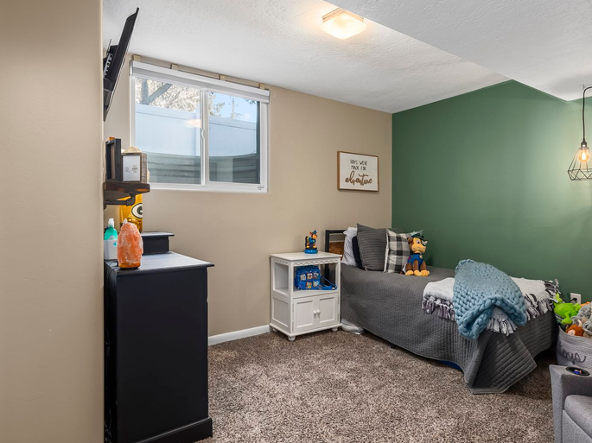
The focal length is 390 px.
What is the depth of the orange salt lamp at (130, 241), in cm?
182.1
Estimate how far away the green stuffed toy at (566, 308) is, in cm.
308.0
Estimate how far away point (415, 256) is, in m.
3.828
